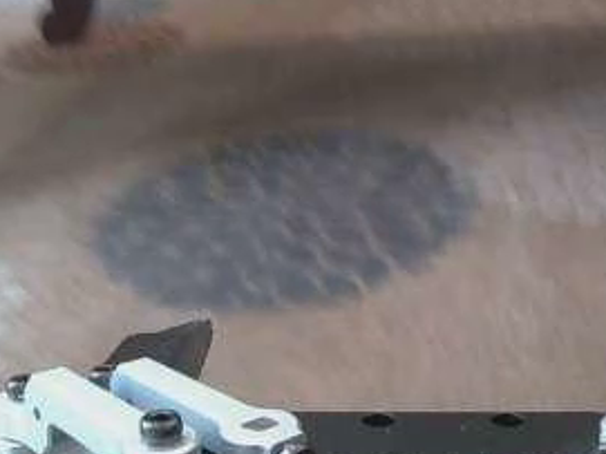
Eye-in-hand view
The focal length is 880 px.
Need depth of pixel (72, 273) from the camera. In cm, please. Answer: Depth: 80 centimetres.
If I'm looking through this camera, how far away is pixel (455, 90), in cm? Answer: Looks like 110 centimetres.
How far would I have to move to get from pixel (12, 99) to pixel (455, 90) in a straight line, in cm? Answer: ~62 centimetres
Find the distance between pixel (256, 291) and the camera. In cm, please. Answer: About 74 centimetres from the camera.
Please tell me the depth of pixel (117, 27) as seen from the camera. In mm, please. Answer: 1570 millimetres.
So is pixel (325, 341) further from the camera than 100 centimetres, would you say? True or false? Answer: False
